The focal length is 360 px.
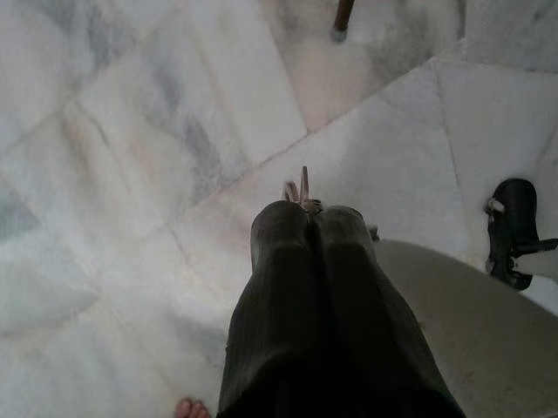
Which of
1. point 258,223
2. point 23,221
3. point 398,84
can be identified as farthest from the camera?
point 23,221

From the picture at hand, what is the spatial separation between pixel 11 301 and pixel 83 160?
0.330 m

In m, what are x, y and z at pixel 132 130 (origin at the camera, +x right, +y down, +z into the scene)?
(-0.266, -0.141, 0.624)

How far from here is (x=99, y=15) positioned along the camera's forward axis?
595 mm

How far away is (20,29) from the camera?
608 millimetres

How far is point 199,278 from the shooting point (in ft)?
2.170

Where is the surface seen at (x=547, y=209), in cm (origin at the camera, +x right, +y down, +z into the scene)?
(46.6, 0.1, 60.1)

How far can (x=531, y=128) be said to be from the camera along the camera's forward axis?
22.89 inches

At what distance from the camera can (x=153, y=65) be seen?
603 mm

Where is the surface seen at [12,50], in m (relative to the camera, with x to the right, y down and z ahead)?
(-0.474, -0.282, 0.615)

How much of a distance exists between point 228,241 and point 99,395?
43.5 centimetres

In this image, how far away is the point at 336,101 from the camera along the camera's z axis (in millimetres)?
594

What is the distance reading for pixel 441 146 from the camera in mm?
595

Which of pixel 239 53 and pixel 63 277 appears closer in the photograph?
pixel 239 53

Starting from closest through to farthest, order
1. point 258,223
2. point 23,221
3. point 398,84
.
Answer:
1. point 258,223
2. point 398,84
3. point 23,221

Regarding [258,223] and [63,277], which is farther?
[63,277]

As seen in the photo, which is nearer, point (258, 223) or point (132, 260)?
point (258, 223)

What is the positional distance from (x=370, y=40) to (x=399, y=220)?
31.1 cm

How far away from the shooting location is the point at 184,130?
2.026ft

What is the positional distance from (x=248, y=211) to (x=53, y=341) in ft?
1.584

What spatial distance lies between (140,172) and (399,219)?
47.5cm

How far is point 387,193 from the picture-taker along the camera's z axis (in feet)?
2.010

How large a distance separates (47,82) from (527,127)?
840 mm
